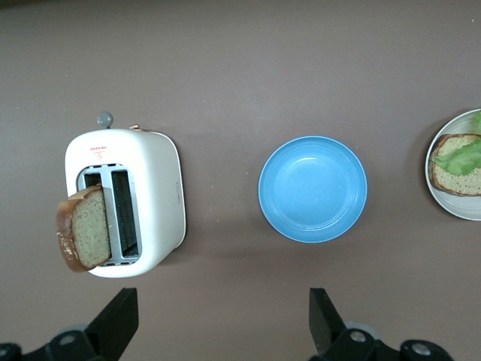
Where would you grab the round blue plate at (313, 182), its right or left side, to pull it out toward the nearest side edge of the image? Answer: Right.
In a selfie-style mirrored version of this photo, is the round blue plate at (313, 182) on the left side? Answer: Yes.
